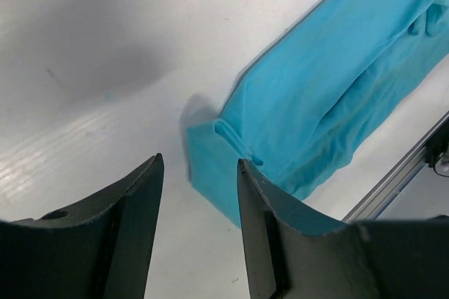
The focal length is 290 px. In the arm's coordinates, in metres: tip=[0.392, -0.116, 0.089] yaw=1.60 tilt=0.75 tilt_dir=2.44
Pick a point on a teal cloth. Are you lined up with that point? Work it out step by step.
Teal cloth: pixel (316, 94)
Where the gripper would land, going straight down: (147, 122)
Gap right in the image: about 0.179 m
Gap up in the image: about 0.001 m
Image right, in the arm's axes = (cos(yaw), sin(yaw)) = (cos(1.60), sin(1.60)) = (-0.029, 1.000)
Image up, in the arm's axes = (-sin(yaw), cos(yaw)) = (-1.000, -0.029)
Move = gap right * image right + gap up * image up = 0.179 * (-0.029, 1.000) + 0.001 * (-1.000, -0.029) = (-0.006, 0.179) m
New position = tip + move = (0.392, -0.116) + (-0.006, 0.179) = (0.386, 0.063) m
Distance to move = sqrt((-0.006)^2 + 0.179^2) = 0.179 m
Lined up (within 0.02 m)? 0.179 >= 0.02, so no
